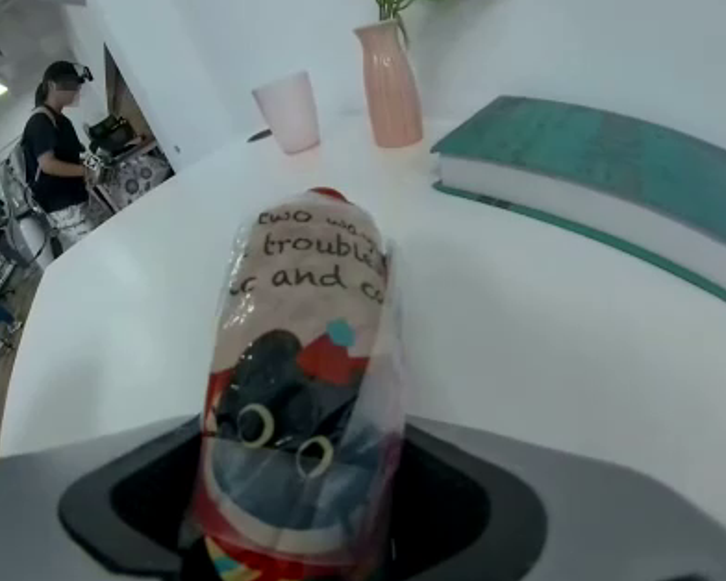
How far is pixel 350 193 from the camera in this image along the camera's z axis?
249mm

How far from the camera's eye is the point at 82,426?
119 millimetres

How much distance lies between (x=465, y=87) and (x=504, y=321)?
30.9 cm

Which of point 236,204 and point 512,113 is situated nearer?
point 512,113

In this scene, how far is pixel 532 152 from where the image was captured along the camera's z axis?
0.181m

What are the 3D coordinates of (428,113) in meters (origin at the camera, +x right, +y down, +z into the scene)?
(0.100, -0.238, 0.351)

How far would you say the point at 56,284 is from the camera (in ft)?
0.877

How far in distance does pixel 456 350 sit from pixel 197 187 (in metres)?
0.419

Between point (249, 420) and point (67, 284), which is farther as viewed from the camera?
point (67, 284)

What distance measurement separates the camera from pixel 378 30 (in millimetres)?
215

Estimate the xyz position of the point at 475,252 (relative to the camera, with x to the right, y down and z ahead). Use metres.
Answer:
(0.070, -0.023, 0.174)

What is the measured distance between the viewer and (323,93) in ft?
1.470

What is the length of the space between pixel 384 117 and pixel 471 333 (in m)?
0.250

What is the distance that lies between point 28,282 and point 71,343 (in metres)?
4.534

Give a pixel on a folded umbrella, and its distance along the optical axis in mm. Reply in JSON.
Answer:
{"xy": [299, 352], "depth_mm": 76}

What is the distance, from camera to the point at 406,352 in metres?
0.139

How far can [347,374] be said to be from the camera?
78mm

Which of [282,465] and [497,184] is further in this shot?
[497,184]
